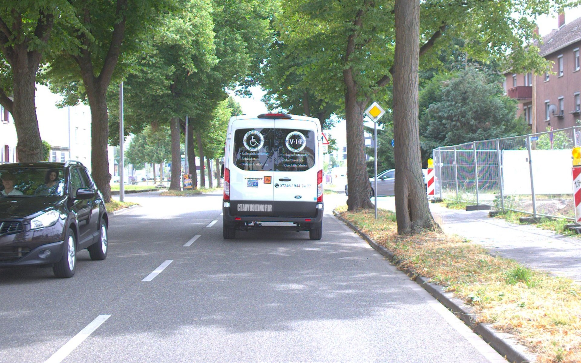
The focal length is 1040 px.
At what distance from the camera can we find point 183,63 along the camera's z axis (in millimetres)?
57956

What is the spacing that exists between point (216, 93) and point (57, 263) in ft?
194

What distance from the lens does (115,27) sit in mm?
36507

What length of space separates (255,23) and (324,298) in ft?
169

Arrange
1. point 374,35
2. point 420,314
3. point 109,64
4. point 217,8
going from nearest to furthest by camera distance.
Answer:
point 420,314
point 374,35
point 109,64
point 217,8

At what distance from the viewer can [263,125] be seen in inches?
772

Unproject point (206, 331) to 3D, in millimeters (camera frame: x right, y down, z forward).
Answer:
(-755, 1411, 9590)

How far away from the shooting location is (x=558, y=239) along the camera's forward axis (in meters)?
18.6

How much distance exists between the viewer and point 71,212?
14.2 metres

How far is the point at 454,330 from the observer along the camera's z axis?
9.61 m

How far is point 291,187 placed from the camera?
19.5 m

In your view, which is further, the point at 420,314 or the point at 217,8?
the point at 217,8

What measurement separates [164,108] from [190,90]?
2.28m

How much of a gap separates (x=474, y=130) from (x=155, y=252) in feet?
139

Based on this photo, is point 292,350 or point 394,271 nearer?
point 292,350

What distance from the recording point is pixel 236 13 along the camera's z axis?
6038 centimetres

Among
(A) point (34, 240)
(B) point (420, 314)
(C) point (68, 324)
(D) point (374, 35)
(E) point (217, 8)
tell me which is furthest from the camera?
(E) point (217, 8)

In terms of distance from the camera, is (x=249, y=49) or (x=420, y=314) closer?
(x=420, y=314)

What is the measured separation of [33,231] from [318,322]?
517cm

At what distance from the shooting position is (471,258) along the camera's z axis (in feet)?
50.6

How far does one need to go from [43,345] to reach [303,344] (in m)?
2.19

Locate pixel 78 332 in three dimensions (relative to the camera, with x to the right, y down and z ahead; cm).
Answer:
(-188, 137, 926)

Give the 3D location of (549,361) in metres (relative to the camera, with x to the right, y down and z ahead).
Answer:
(1.81, 1.27, 7.19)
